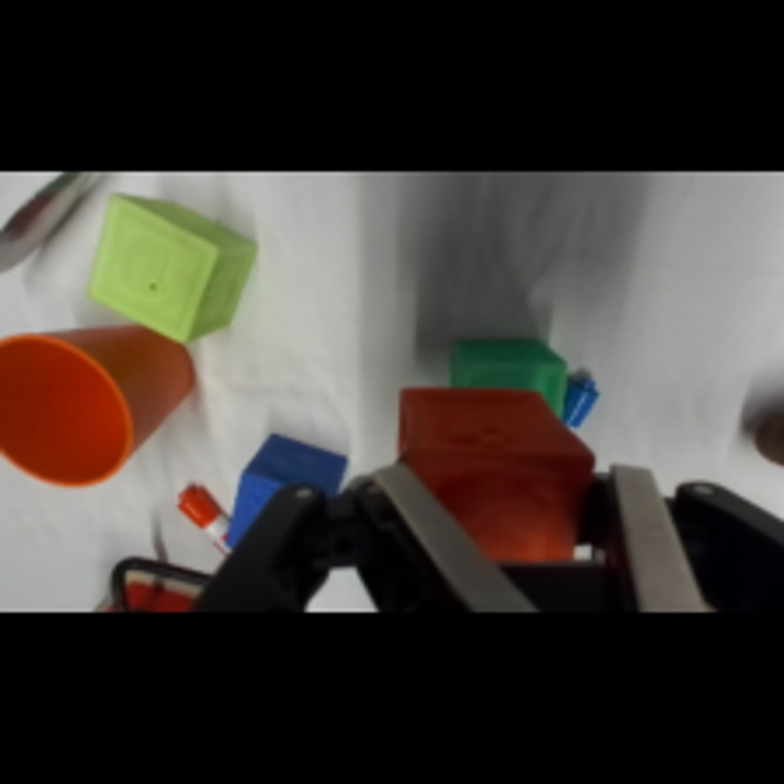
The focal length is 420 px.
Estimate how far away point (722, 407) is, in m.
0.26
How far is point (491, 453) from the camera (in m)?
0.12
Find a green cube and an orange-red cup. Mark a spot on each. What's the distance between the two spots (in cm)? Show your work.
Green cube: at (166, 267), depth ≈ 20.7 cm
Orange-red cup: at (75, 407), depth ≈ 24.5 cm
Difference in the image plane ≈ 10.1 cm
Depth difference = 24.5 - 20.7 = 3.8 cm
Straight-line distance = sqrt(difference in the image plane^2 + depth difference^2) = sqrt(10.1^2 + 3.8^2) = 10.8 cm
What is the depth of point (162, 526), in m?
0.31
